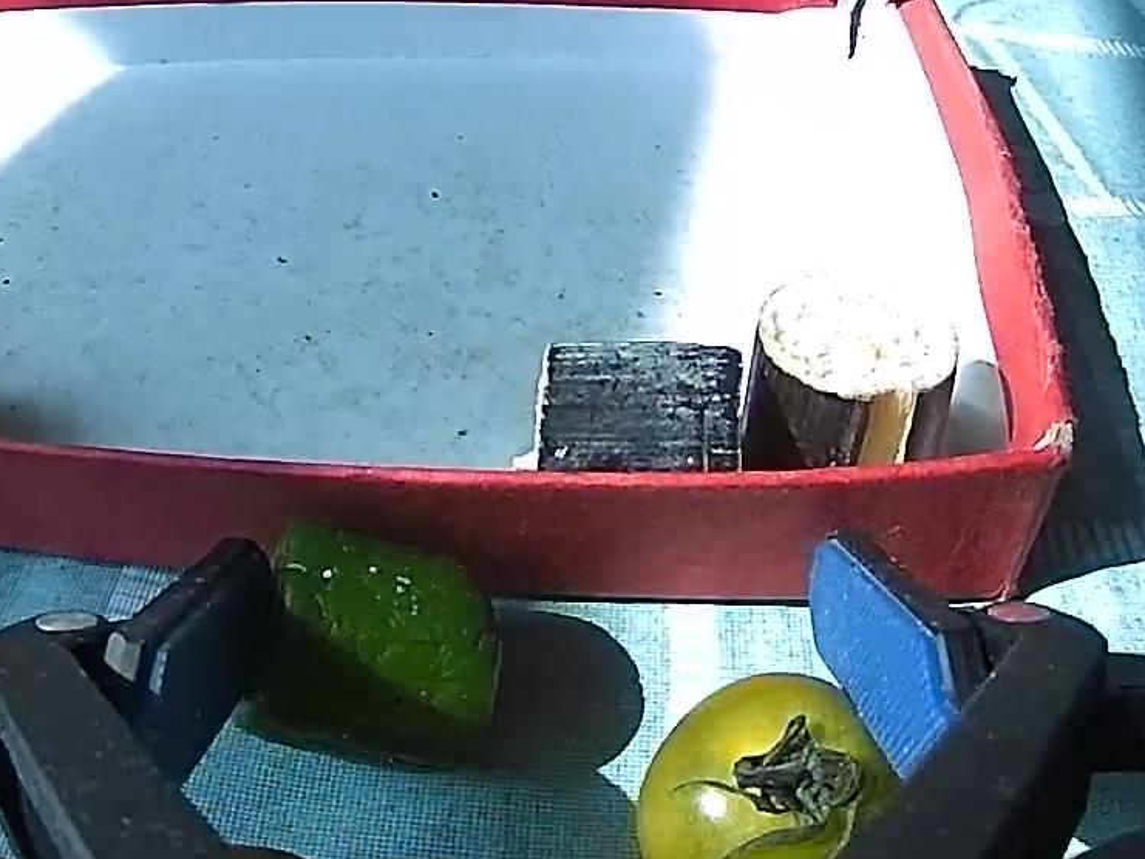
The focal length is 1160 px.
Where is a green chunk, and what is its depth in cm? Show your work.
Pixel: (385, 668)
Edge pixels: (283, 630), (497, 678)
Apparent span = sqrt((497 - 283)^2 + (678 - 630)^2) = 219 px
Physical span: about 2.8 cm
Depth = focal length * physical span / apparent span = 1160 * 2.8 / 219 = 14.8 cm
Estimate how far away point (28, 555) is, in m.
0.19
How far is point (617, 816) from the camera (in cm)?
15.1
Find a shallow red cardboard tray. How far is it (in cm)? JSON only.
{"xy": [960, 521], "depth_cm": 16.4}
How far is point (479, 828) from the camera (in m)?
0.15
